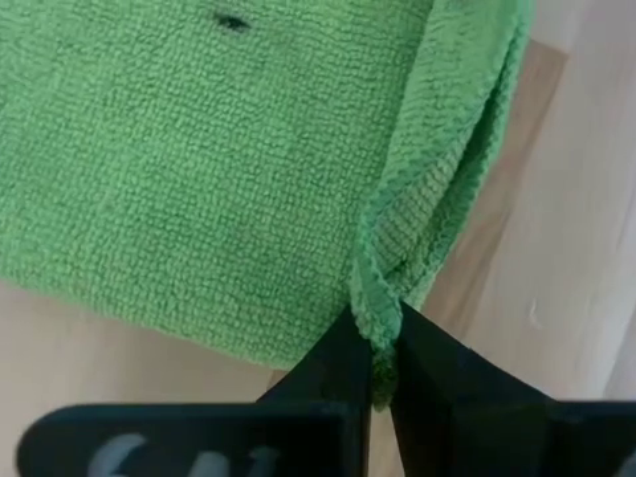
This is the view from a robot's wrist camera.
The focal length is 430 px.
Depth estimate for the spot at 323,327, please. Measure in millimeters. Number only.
105

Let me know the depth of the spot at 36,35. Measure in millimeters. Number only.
112

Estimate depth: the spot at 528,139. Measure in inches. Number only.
4.6

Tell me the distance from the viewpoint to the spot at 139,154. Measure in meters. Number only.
0.109

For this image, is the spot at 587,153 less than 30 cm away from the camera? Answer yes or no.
yes

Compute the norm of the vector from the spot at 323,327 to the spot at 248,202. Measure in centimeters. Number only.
3.6

